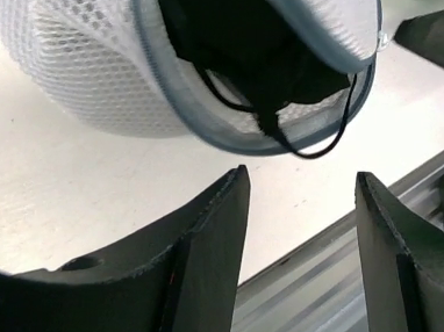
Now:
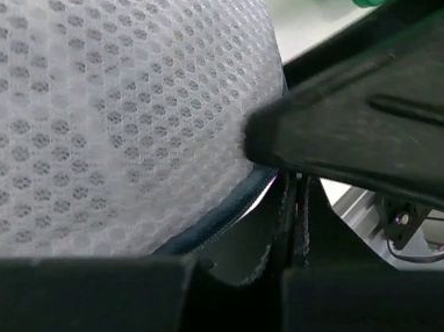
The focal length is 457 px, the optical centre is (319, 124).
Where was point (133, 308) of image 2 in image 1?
on the gripper
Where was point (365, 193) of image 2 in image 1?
[432, 175]
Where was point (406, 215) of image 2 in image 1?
out of view
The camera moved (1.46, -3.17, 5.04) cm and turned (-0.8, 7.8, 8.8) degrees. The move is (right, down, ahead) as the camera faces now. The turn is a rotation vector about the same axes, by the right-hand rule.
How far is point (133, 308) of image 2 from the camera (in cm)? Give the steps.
In image 1: it moves with the camera, so can't triangulate
Depth by eye ≈ 3.1 cm
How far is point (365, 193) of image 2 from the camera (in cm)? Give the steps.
In image 1: (432, 175)
Lens distortion: small
With the camera's turn undone = (432, 175) rotated by (0.8, -7.8, -8.8) degrees = (374, 155)
Shift in y = 155 - 193 = -38 px
Pixels from centre = 155 - 124 = 31 px
Depth = (focal length × move down - pixels from centre × move ahead) / shift = (457 × (-3.17) - 31 × 5.04) / (-38) = (-1448.69 - 156.24) / (-38) = -1604.93 / (-38) = 42.2 cm
